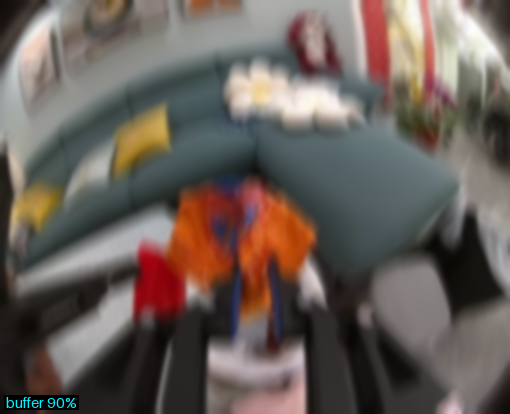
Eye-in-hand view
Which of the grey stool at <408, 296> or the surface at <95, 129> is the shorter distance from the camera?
The grey stool at <408, 296>, I think.
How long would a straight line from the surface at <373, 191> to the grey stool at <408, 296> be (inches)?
I get 12.9 in.
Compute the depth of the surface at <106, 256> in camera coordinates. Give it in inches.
Somewhere near 17.6 in.
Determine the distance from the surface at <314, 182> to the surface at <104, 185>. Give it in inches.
Roughly 42.9 in.
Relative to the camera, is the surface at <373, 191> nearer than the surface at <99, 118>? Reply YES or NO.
YES.
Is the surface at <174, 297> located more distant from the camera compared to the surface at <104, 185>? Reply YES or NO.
NO.
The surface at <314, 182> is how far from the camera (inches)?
It's roughly 23.3 in from the lens.
